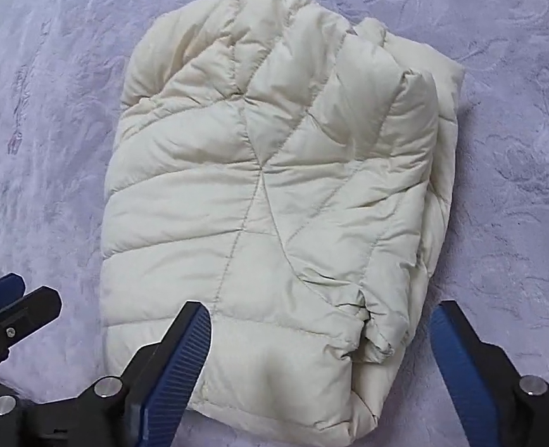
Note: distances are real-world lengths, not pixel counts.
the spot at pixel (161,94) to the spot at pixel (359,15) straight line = 0.175 meters
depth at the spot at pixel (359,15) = 0.288 meters
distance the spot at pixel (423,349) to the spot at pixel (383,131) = 0.138 meters
